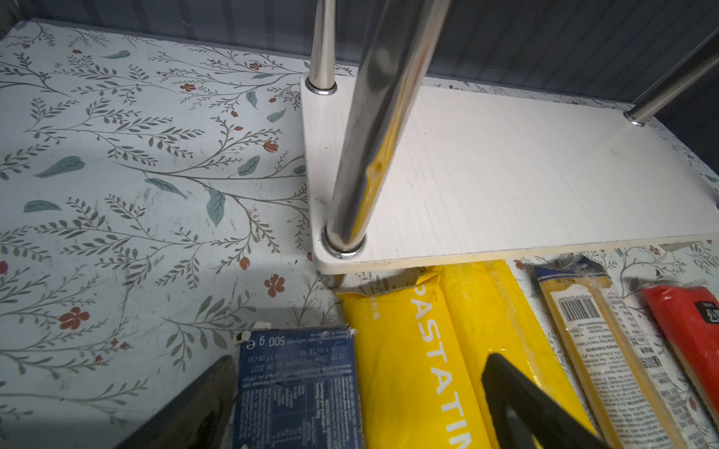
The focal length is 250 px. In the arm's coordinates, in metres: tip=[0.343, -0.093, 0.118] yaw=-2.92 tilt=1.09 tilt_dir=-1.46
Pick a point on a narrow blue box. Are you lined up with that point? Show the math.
Narrow blue box: at (298, 403)
Where the gripper would land if lowered straight down: (336, 383)
Error right in the picture ≈ -0.021 m
Error up in the picture ≈ -0.010 m
Picture right, in the arm's axes = (cos(yaw), sin(yaw)) = (cos(-2.92), sin(-2.92)) = (-0.976, -0.220)
Picture up, in the arm's axes = (-sin(yaw), cos(yaw)) = (0.220, -0.976)
Move = error right × picture right + error up × picture up = -0.021 × (-0.976, -0.220) + (-0.010) × (0.220, -0.976) = (0.018, 0.014) m
New position = tip + move = (0.343, -0.093) + (0.018, 0.014) = (0.361, -0.079) m
Length of the move = √(0.018² + 0.014²) = 0.023 m
Lined up (within 0.02 m)? 0.023 ≥ 0.02, so no
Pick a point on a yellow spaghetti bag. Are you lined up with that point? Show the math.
Yellow spaghetti bag: at (420, 409)
Where the gripper would land if lowered straight down: (336, 383)
Error right in the picture ≈ 0.056 m
Error up in the picture ≈ -0.013 m
Picture right, in the arm's axes = (cos(yaw), sin(yaw)) = (cos(-2.92), sin(-2.92)) = (-0.976, -0.220)
Picture up, in the arm's axes = (-sin(yaw), cos(yaw)) = (0.220, -0.976)
Move = error right × picture right + error up × picture up = 0.056 × (-0.976, -0.220) + (-0.013) × (0.220, -0.976) = (-0.058, 0.000) m
New position = tip + move = (0.343, -0.093) + (-0.058, 0.000) = (0.285, -0.093) m
Length of the move = √((-0.058)² + 0.000²) = 0.058 m
Lined up (within 0.02 m)? 0.058 ≥ 0.02, so no
